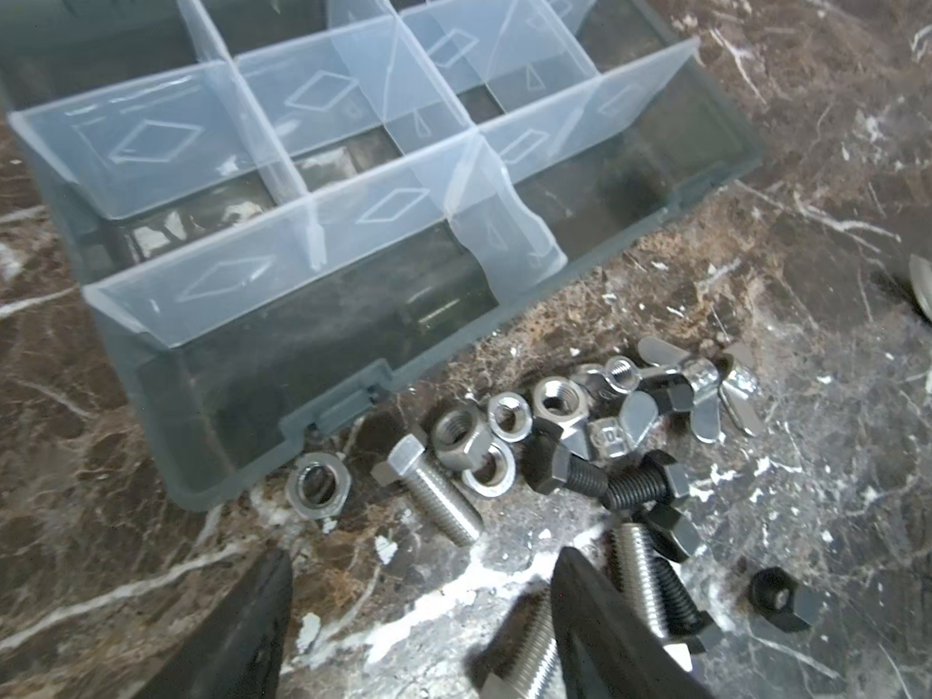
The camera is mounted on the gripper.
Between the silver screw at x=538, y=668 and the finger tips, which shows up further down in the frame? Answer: In the frame, the silver screw at x=538, y=668 appears further down.
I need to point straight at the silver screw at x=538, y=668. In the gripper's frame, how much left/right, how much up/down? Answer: The alignment correction needed for the silver screw at x=538, y=668 in the gripper's frame is 4.7 cm to the right and 8.3 cm down.
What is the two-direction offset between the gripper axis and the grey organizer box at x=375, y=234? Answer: You'd move 1.8 cm to the left and 5.0 cm up.
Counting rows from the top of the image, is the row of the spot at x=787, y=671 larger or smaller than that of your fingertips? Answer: The row number is larger for the spot at x=787, y=671.
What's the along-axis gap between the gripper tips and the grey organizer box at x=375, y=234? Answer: 12.4 cm ahead.
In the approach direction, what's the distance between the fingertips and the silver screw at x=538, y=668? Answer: Something like 2.2 cm.
